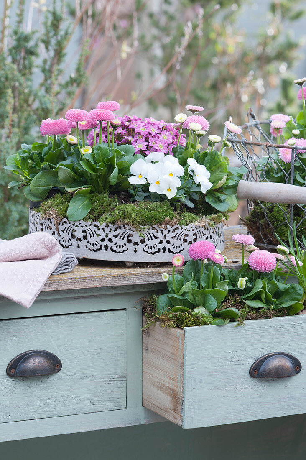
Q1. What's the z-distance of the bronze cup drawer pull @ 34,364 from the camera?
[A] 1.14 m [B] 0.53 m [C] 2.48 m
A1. A

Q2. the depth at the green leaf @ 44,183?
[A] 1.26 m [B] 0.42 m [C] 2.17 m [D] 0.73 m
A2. A

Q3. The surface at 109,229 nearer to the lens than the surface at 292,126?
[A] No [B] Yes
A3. B

